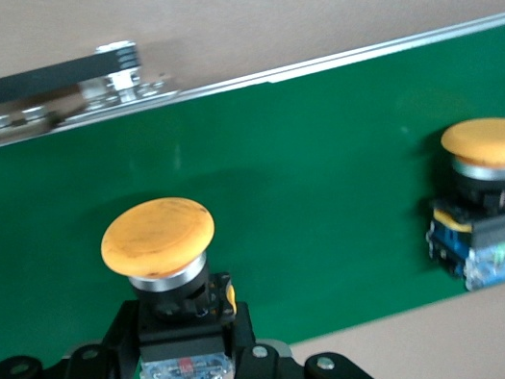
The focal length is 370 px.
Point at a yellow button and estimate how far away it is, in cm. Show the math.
Position in the image: (153, 240)
Edges: (105, 262), (208, 214)
Size in the image = sqrt((208 - 105)^2 + (262 - 214)^2) = 114 px
Real size: about 4.0 cm
Distance from the camera = focal length * real size / size in the image = 370 * 4.0 / 114 = 13.0 cm
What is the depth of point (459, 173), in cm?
17.3
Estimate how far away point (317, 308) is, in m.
0.20
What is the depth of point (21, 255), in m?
0.17
